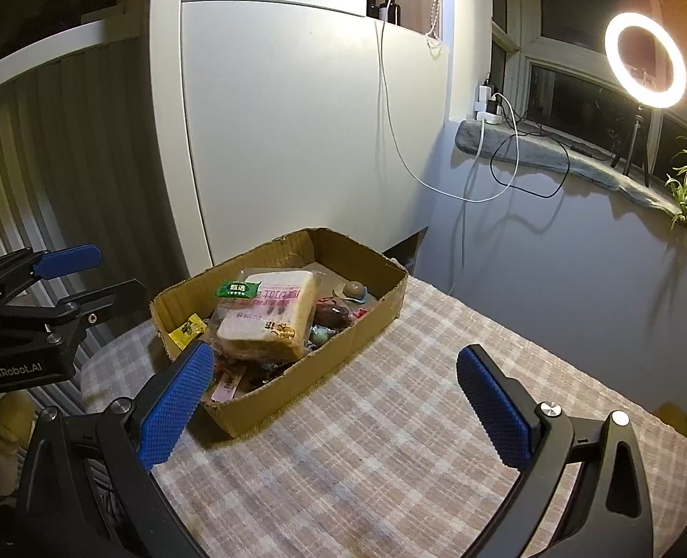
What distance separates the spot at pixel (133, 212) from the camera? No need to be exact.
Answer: About 15 in.
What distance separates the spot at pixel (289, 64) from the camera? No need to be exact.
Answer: About 13 in.
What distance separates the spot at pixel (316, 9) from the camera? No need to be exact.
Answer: About 12 in.
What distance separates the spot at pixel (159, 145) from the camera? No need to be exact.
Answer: About 10 in.
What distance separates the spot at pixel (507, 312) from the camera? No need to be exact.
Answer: About 30 in.
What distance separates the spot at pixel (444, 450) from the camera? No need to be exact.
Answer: About 9 in.
